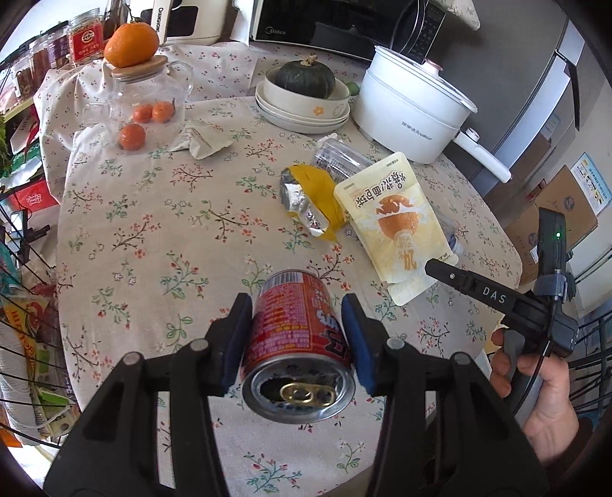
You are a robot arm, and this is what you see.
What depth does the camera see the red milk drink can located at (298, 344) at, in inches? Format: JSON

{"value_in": 3.1}

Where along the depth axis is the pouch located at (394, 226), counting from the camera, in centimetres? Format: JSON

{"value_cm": 23.9}

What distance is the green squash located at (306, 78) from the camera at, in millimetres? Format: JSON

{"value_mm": 302}

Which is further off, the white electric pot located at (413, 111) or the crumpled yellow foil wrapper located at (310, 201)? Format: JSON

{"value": "white electric pot"}

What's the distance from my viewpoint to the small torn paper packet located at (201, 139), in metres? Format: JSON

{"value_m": 0.277}

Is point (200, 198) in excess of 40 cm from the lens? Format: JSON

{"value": false}

